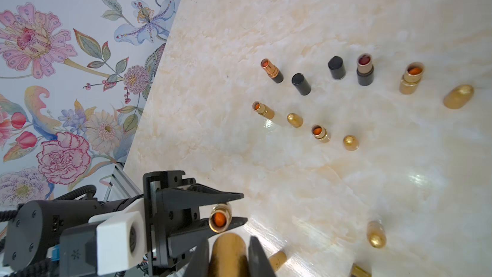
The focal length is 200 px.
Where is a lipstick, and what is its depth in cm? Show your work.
Location: (269, 67)
Edge pixels: (261, 60), (282, 81)
Size in the image = √((282 − 261)² + (81 − 60)²) = 30 px
Physical size ≈ 5.7 cm
Distance from the camera = focal length × physical size / size in the image = 200 × 5.7 / 30 = 38.0 cm
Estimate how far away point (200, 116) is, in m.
0.507
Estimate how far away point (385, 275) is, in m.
0.257
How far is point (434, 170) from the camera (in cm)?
24.7
